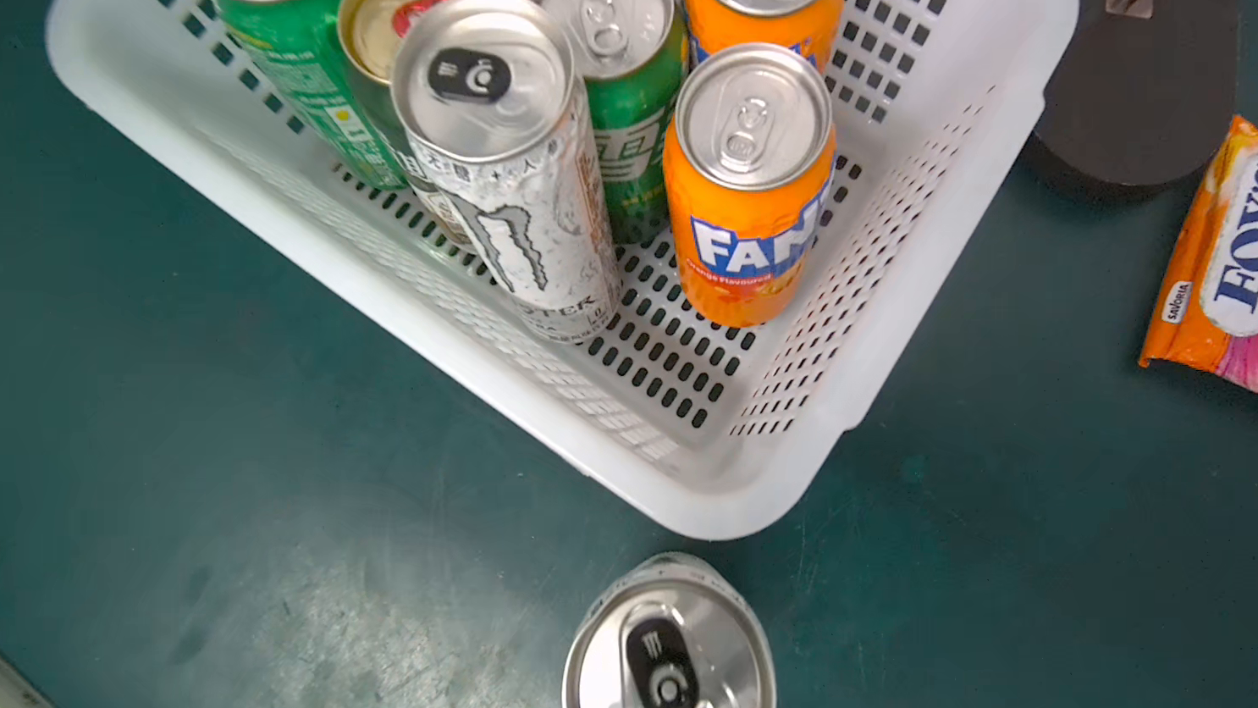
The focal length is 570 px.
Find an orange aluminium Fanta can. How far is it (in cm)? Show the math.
Position in the image: (749, 153)
Edges: (665, 169), (823, 199)
Span in pixels = √((823 - 665)² + (199 - 169)²) = 161 px
Real span ≈ 5.9 cm
Distance from the camera = focal length · real span / span in pixels = 570 · 5.9 / 161 = 20.9 cm
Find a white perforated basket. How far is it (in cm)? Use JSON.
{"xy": [698, 414], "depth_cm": 30.9}
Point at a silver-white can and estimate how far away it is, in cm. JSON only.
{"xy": [670, 665], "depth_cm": 14.6}
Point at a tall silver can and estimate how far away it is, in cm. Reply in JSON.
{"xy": [489, 96], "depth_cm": 16.8}
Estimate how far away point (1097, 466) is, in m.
0.302
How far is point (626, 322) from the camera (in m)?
0.314
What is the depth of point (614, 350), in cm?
31.5
